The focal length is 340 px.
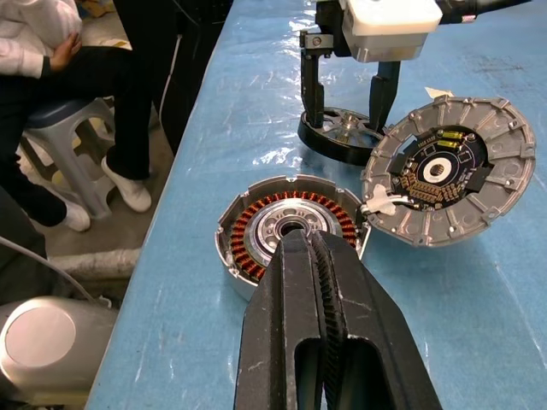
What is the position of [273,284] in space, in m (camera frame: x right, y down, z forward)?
(0.001, 0.017, 0.075)

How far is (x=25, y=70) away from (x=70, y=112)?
6.51 inches

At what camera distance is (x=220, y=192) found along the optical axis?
0.277 meters

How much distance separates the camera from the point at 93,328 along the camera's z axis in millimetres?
351

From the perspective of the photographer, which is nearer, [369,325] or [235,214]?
[369,325]

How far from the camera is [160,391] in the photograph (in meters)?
0.177

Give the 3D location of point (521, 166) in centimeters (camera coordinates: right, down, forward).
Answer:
(11.8, -2.0, 15.8)

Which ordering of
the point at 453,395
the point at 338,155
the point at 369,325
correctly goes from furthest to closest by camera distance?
the point at 338,155, the point at 453,395, the point at 369,325

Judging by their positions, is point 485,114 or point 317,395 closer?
point 317,395

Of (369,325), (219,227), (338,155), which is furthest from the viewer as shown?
(338,155)

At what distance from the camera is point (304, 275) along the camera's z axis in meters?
0.075

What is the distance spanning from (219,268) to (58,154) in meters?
1.188

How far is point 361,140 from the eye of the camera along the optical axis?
27.4 centimetres

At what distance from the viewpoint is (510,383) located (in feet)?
0.558

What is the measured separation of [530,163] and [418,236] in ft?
0.195

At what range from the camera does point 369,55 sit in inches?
8.06

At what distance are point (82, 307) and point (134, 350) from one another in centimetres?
20.8

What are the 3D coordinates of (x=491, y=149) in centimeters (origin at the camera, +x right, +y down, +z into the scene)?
(11.2, -3.0, 17.0)

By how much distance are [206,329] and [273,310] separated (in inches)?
5.67

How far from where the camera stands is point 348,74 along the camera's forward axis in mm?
409

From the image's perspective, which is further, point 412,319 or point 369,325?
point 412,319

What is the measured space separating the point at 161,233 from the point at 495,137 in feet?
0.708

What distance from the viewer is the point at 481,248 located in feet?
0.741
